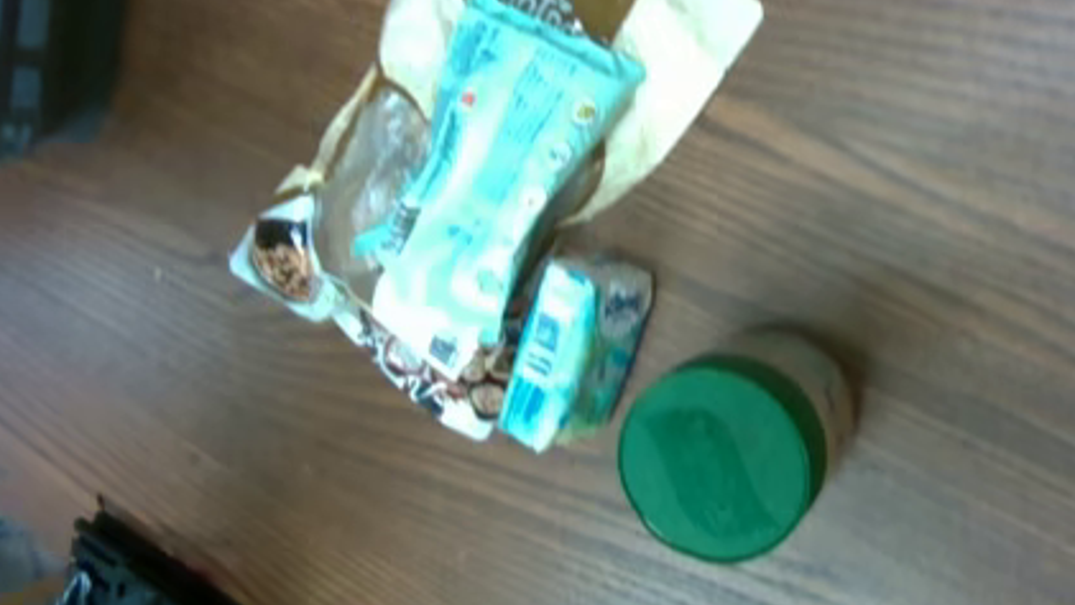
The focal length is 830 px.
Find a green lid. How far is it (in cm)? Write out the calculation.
Location: (723, 448)
Edges: (650, 530), (794, 385)
Span in the image = √((794 − 650)² + (530 − 385)²) = 204 px
Real span ≈ 6.8 cm
Depth = focal length × real span / span in the image = 830 × 6.8 / 204 = 27.7 cm
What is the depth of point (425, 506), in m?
0.427
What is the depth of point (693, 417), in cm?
26.5
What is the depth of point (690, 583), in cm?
37.0
